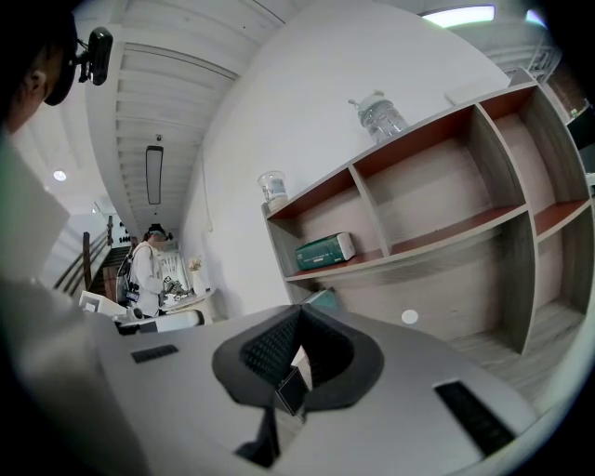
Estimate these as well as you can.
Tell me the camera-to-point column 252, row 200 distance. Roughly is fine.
~29 inches
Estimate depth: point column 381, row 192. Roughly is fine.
~14 inches
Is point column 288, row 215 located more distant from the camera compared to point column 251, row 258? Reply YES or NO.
NO
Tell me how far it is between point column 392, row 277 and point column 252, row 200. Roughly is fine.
~28 inches
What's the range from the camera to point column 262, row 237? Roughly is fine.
~28 inches
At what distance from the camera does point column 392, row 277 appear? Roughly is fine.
~14 inches
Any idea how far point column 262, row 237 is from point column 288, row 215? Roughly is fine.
~11 inches
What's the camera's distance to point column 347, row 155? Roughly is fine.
~15 inches
